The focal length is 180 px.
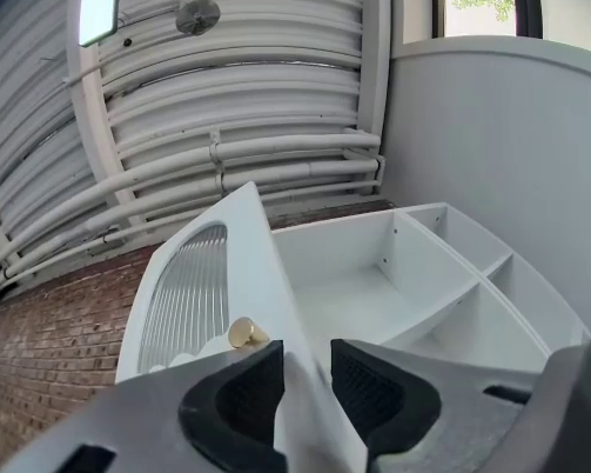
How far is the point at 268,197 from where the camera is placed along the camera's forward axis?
1051 millimetres

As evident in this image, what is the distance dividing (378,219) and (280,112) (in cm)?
108.9

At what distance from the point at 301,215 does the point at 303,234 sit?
2.264 feet

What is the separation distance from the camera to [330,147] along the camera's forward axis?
964 mm

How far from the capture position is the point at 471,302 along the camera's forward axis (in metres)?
0.283

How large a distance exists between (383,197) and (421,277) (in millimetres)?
1089

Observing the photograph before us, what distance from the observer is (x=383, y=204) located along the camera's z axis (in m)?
1.275

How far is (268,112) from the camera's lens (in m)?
1.115

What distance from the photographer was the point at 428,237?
40.8 centimetres

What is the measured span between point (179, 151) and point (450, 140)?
166.0 centimetres

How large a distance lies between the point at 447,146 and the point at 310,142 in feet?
2.454

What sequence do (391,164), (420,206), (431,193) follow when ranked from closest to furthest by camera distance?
1. (420,206)
2. (431,193)
3. (391,164)

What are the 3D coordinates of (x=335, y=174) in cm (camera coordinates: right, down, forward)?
(24.3, -38.6, 106.5)

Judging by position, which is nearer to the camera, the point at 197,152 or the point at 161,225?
the point at 197,152

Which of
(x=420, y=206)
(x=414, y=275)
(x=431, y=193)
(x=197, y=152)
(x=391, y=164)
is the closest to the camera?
(x=414, y=275)

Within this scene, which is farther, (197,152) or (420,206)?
(197,152)

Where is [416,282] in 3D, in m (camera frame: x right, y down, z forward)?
(0.370, 0.137, 0.462)

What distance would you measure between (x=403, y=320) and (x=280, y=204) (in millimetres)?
953

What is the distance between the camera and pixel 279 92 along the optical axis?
1076mm

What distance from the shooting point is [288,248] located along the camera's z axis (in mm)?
476

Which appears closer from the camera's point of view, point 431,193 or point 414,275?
point 414,275

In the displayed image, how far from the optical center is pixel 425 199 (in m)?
0.958

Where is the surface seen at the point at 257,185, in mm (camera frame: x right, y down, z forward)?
(-210, -286, 978)
